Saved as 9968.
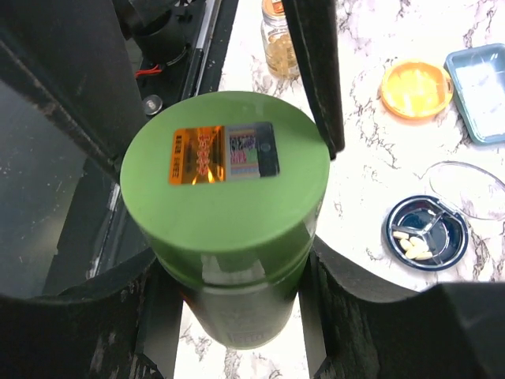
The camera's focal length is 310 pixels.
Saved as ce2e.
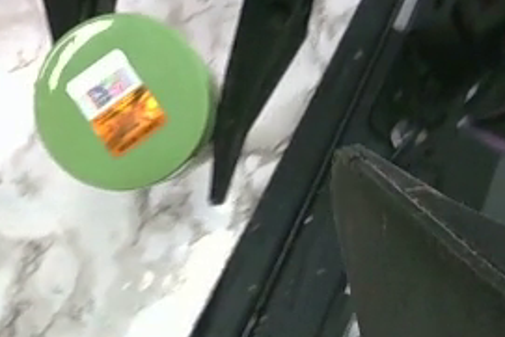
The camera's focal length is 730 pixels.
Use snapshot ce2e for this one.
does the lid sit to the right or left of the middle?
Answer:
left
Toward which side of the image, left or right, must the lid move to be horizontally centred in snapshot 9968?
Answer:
left
